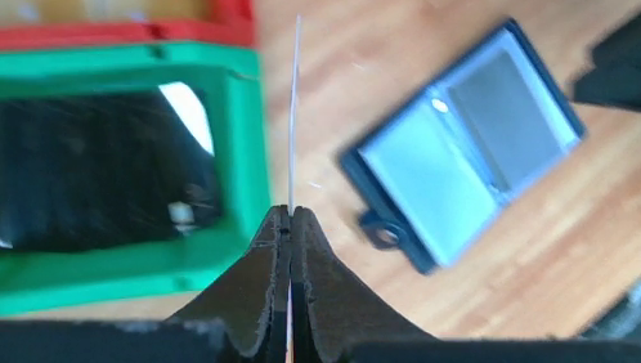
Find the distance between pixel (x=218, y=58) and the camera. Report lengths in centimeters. 28.0
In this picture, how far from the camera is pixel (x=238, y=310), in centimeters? 8.0
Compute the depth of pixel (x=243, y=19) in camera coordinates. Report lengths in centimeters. 30.5
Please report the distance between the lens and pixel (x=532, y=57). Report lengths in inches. 15.2
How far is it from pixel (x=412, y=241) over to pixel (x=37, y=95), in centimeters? 24.6
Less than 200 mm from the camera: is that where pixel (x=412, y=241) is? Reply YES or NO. NO
